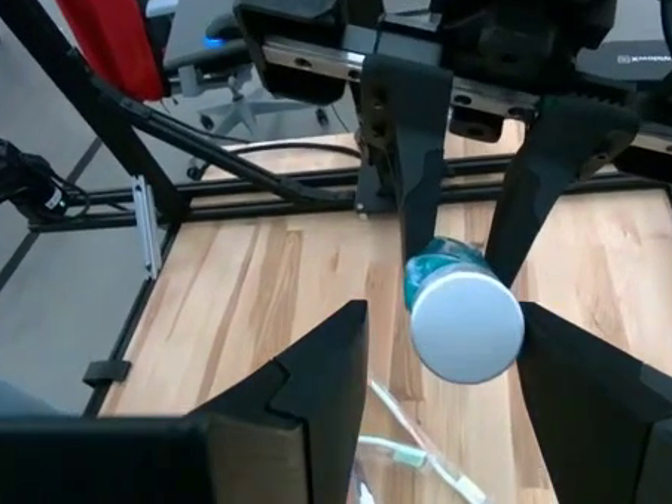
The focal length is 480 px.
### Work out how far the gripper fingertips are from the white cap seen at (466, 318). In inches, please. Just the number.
0.7

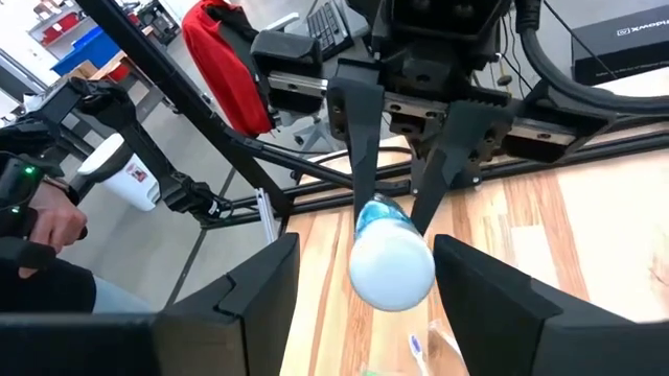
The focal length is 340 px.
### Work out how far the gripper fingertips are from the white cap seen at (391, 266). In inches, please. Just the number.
1.0

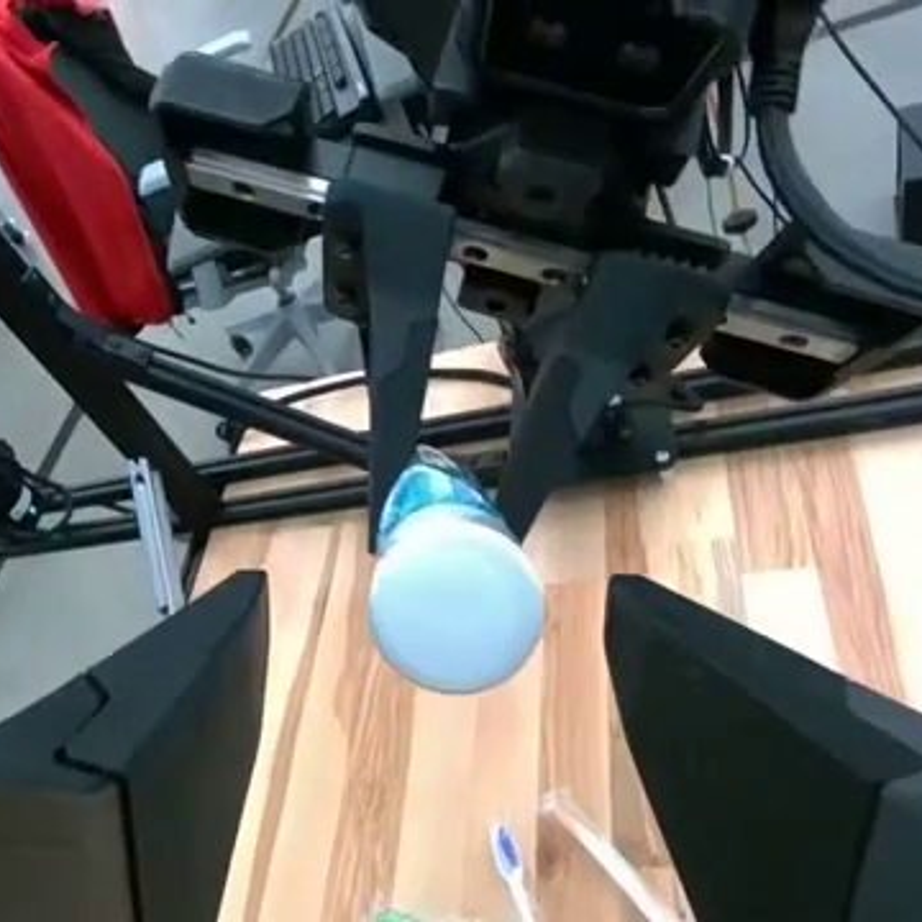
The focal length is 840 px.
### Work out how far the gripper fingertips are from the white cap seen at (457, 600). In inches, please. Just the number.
0.3

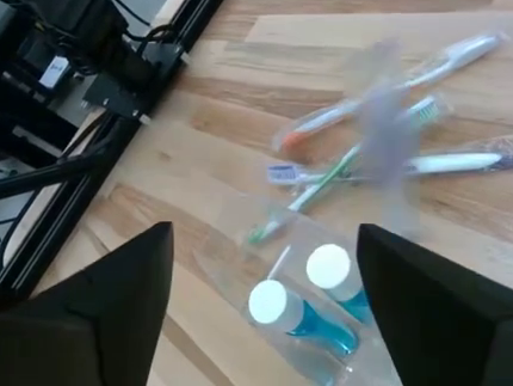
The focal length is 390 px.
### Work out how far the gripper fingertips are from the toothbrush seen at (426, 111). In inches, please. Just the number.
9.7

